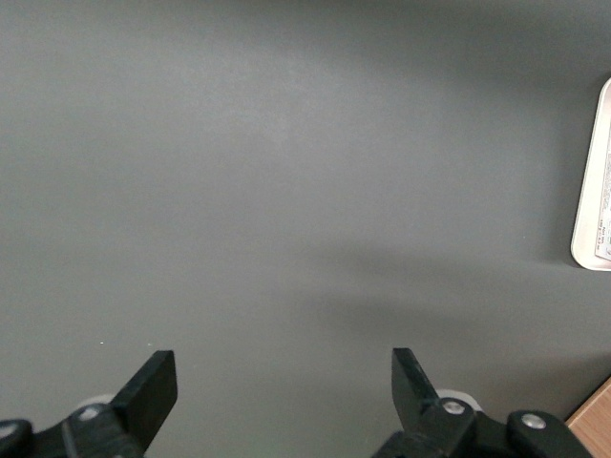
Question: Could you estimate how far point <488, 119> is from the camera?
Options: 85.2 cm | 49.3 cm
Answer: 49.3 cm

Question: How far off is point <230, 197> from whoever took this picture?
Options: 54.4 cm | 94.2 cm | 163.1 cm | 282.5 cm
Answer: 54.4 cm

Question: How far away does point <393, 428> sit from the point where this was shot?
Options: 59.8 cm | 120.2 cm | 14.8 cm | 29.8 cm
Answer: 59.8 cm

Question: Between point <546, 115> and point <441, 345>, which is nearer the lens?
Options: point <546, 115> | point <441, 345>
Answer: point <546, 115>

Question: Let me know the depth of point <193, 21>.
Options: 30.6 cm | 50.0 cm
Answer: 50.0 cm

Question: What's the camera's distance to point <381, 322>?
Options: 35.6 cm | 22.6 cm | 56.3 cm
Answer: 56.3 cm

